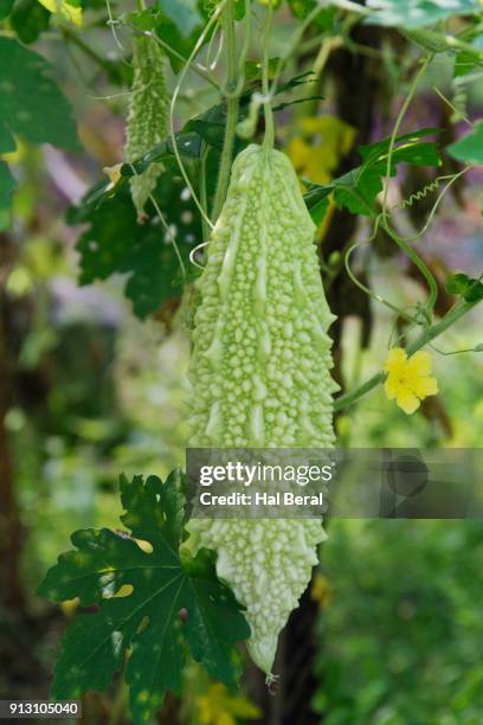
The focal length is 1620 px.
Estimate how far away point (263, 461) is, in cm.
67.8
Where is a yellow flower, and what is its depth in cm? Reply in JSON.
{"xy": [409, 378], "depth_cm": 76.0}
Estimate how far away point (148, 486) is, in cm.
74.9
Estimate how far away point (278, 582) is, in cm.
68.1
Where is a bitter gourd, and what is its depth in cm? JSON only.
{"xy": [261, 376], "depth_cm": 67.6}
